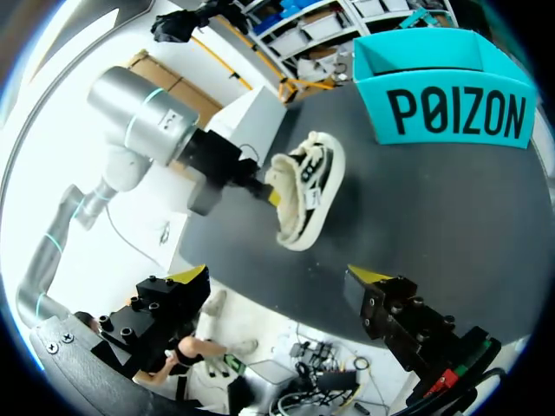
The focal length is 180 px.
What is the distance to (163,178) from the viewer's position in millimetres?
1353

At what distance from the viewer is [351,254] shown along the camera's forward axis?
0.277m

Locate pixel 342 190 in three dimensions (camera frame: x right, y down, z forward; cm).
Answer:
(12.7, -3.0, 34.3)

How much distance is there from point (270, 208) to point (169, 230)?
122.8 centimetres

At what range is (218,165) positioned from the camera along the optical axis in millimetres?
240

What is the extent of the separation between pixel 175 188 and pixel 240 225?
4.072ft

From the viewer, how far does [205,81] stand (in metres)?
1.450

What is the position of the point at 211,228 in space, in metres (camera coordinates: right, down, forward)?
(-0.227, 0.079, 0.598)

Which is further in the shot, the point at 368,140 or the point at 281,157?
the point at 368,140

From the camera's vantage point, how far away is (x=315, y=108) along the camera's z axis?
1.743 feet

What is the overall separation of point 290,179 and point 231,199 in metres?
0.309

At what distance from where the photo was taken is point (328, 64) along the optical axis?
1.700 metres

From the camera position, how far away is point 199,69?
1381 millimetres

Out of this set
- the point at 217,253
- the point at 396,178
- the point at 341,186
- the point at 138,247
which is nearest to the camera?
the point at 396,178

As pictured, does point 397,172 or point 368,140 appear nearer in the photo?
point 397,172

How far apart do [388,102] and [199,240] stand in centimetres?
68.1

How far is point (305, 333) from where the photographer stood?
2.673 ft

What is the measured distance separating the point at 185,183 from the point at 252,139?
3.970ft

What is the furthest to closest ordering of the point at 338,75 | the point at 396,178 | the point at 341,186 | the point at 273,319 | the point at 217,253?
the point at 338,75, the point at 273,319, the point at 217,253, the point at 341,186, the point at 396,178

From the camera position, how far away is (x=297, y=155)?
1.136 feet

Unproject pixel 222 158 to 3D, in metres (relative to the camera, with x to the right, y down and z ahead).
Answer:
(-0.076, -0.065, 0.242)

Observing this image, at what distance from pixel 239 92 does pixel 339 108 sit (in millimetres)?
1708

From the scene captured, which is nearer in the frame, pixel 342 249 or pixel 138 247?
pixel 342 249
